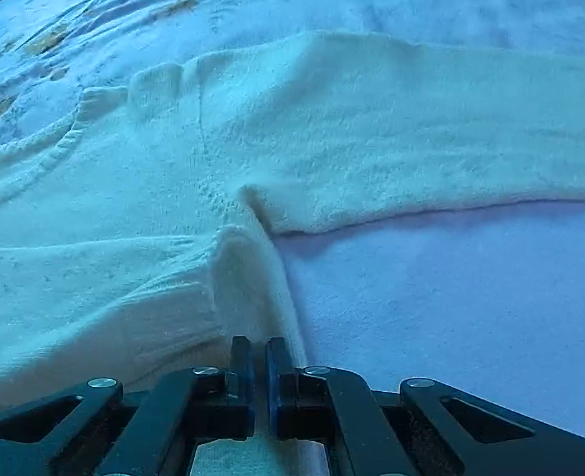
How do point (x=341, y=423) and point (x=175, y=251) compare, which is closer to the camera?
(a) point (x=341, y=423) (b) point (x=175, y=251)
(a)
is the camera less than 12 cm away from point (x=166, y=162)
(a) Yes (b) No
(b)
Determine the distance from point (x=70, y=57) to point (x=57, y=444).
(a) 72 cm (b) 45 cm
(b)
What's the distance from my viewpoint to point (x=57, y=444)?
(a) 9 cm (b) 6 cm (c) 14 cm (d) 22 cm
(b)
